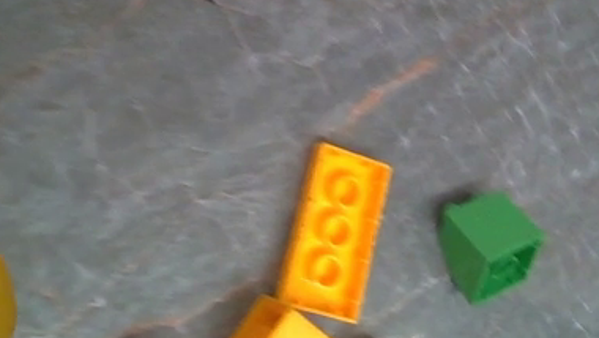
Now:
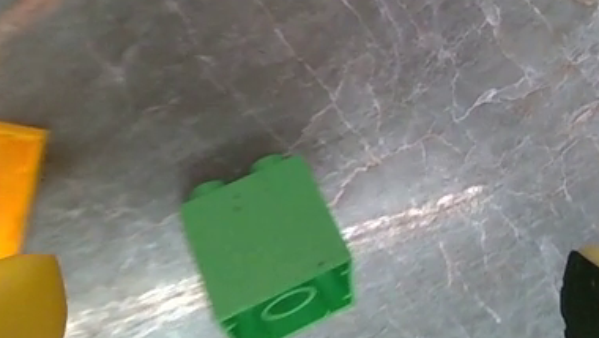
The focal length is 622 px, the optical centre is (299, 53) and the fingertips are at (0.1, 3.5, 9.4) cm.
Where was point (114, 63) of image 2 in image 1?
[404, 136]
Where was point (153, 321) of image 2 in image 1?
[419, 286]
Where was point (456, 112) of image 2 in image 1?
[560, 182]
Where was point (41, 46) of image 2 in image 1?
[372, 123]
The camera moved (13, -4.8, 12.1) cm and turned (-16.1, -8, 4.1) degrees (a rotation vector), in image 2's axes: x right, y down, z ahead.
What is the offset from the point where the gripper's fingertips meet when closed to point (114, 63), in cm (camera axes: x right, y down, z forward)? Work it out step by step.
Match in image 1: (404, 136)
Lens distortion: small
With the camera's turn undone = (404, 136) rotated by (16.1, 8, -4.1) degrees = (497, -52)
Disparity in x = 497 − 114 = 383 px
Pixels from centre = 497 − 299 = 198 px
Depth = (focal length × move right − pixels from centre × move ahead) / disparity = (622 × 13 − 198 × 12.1) / 383 = (8086 − 2395.8) / 383 = 5690.2 / 383 = 14.9 cm
Right of the camera = (x − centre x) × depth / focal length = (114 − 299) × 14.9 / 622 = -4.4 cm
Down from the camera = (y − centre y) × depth / focal length = (63 − 53) × 14.9 / 622 = 0.2 cm
Offset = (right, down, depth) − fingertips = (-4.4, 0.2, 14.9) − (0.1, 3.5, 9.4) = (-4.5, -3.3, 5.5) cm
Would closing now pinch that exact spot? no
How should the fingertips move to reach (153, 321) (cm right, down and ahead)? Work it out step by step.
Match in image 1: (419, 286)
Lens distortion: small
With the camera's turn undone = (419, 286) rotated by (16.1, 8, -4.1) degrees = (512, 94)
Disparity in x = 512 − 153 = 359 px
Pixels from centre = 512 − 299 = 213 px
Depth = (focal length × move right − pixels from centre × move ahead) / disparity = (622 × 13 − 213 × 12.1) / 359 = (8086 − 2577.3) / 359 = 5508.7 / 359 = 15.3 cm
Right of the camera = (x − centre x) × depth / focal length = (153 − 299) × 15.3 / 622 = -3.6 cm
Down from the camera = (y − centre y) × depth / focal length = (321 − 53) × 15.3 / 622 = 6.6 cm
Offset = (right, down, depth) − fingertips = (-3.6, 6.6, 15.3) − (0.1, 3.5, 9.4) = (-3.7, 3.1, 5.9) cm
Would closing now pinch that exact spot? no
